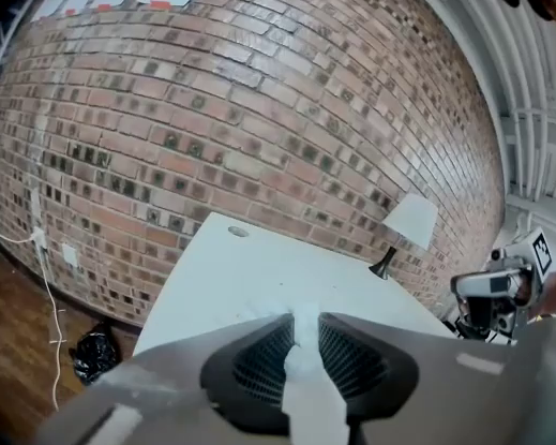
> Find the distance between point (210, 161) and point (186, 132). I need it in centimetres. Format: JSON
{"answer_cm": 11.0}
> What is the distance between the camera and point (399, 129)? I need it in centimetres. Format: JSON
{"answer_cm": 50.4}
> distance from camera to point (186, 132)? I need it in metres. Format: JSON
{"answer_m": 0.417}
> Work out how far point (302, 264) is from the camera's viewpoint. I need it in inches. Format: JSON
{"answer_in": 16.4}
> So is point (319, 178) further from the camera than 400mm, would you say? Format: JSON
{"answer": true}
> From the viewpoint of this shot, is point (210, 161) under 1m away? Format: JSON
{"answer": true}
